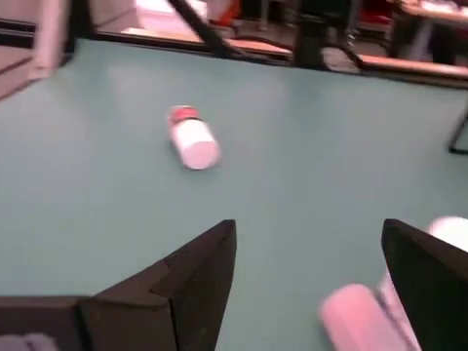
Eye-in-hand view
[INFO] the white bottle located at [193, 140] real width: 3.4 centimeters
